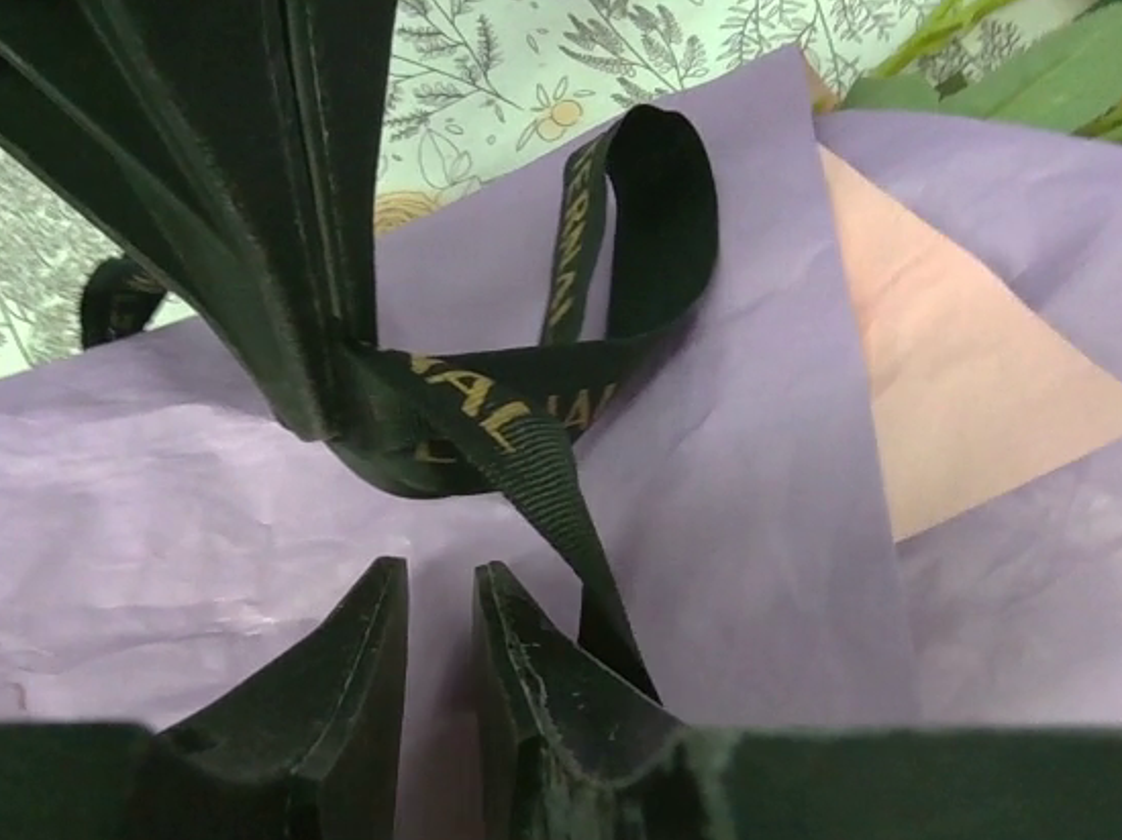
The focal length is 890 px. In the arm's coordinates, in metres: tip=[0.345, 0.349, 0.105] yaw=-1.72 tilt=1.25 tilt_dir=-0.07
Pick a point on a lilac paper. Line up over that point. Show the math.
Lilac paper: pixel (1104, 594)
Where the gripper would land: (456, 600)
Error right in the image ~ 0.109 m
Error up in the image ~ -0.004 m
Image right, in the arm's axes = (cos(yaw), sin(yaw)) = (cos(-1.72), sin(-1.72)) = (-0.149, -0.989)
Image up, in the arm's axes = (-sin(yaw), cos(yaw)) = (0.989, -0.149)
Move = error right * image right + error up * image up = 0.109 * (-0.149, -0.989) + (-0.004) * (0.989, -0.149) = (-0.020, -0.107) m
New position = tip + move = (0.345, 0.349) + (-0.020, -0.107) = (0.325, 0.242) m
Distance to move = sqrt((-0.020)**2 + (-0.107)**2) = 0.109 m
Lined up before the move (within 0.02 m)? 0.109 >= 0.02, so no
